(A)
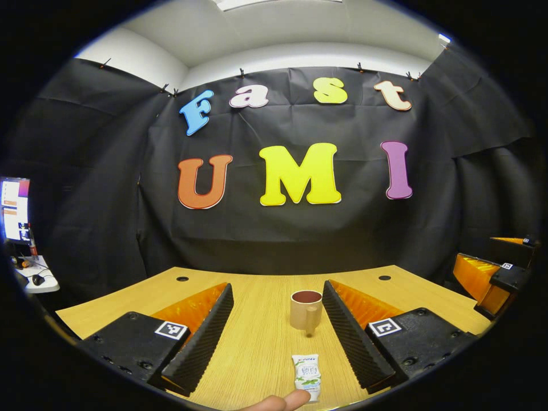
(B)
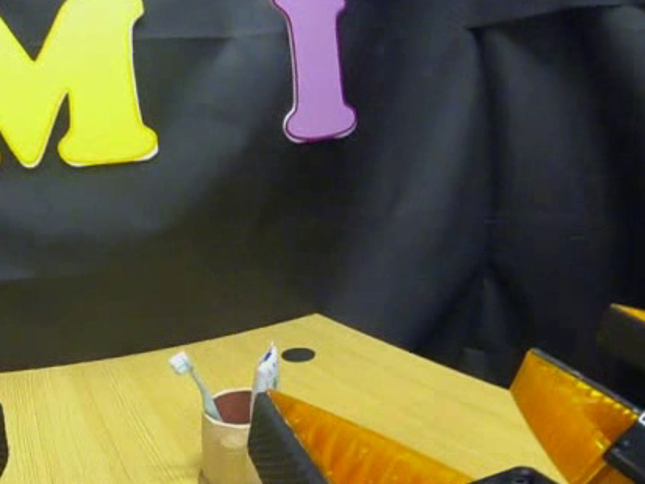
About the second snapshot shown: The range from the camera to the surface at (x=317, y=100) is 59.7 centimetres.
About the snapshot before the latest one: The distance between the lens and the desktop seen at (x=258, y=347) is 26.7 centimetres.
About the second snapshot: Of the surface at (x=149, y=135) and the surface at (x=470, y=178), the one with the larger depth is the surface at (x=470, y=178).
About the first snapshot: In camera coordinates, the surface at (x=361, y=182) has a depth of 70.4 centimetres.
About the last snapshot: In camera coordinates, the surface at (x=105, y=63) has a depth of 44.5 centimetres.
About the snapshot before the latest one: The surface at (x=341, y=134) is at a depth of 74.0 centimetres.
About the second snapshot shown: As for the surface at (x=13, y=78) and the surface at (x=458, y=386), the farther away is the surface at (x=458, y=386).
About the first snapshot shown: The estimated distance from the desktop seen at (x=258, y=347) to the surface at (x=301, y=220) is 55.4 centimetres.
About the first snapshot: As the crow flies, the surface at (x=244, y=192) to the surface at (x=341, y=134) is 53.6 centimetres.
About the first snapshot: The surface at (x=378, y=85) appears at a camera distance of 74.6 centimetres.
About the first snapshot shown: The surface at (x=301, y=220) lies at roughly 73.2 centimetres from the camera.
